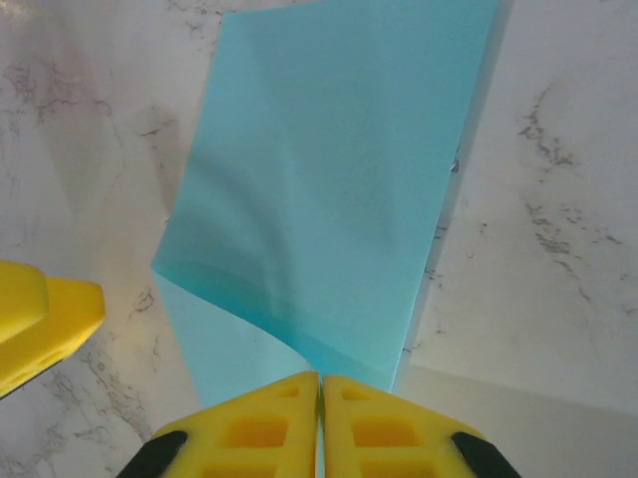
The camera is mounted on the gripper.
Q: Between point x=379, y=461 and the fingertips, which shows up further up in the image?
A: In the image, the fingertips appear further up.
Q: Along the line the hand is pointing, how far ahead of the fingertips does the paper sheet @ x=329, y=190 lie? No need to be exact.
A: About 4 cm, forward only.
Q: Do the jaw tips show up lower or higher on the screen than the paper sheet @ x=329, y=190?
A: In the camera image, the jaw tips appear lower than the paper sheet @ x=329, y=190.
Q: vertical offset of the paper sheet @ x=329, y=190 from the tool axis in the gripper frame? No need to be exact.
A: Go 4 cm up.
